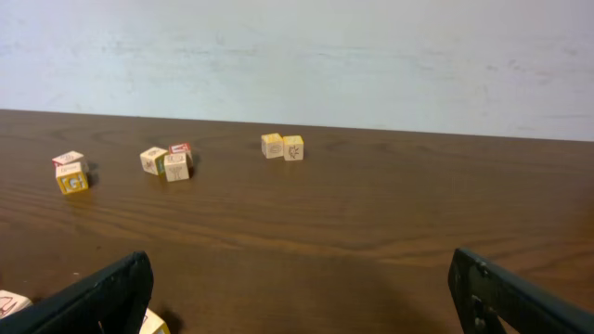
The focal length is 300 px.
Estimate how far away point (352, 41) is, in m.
0.513
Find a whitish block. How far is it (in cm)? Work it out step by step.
Location: (271, 139)
Opposite edges: (271, 134), (271, 158)
Span in pixels = 158 - 134 = 24 px
Actual span ≈ 3.9 cm
Distance from the camera = focal length · actual span / span in pixels = 300 · 3.9 / 24 = 48.8 cm
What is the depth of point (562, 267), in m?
0.304
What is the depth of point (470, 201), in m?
0.398
